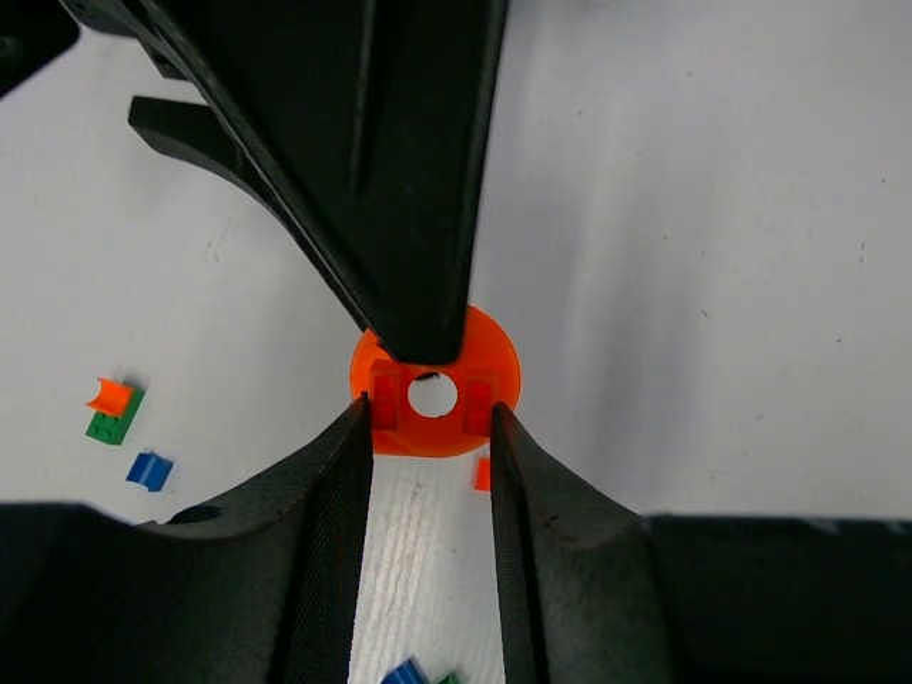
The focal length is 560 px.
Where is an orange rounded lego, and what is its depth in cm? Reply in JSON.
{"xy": [486, 374], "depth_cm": 14.8}
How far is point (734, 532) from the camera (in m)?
0.034
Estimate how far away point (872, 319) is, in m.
0.288
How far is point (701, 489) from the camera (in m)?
0.276
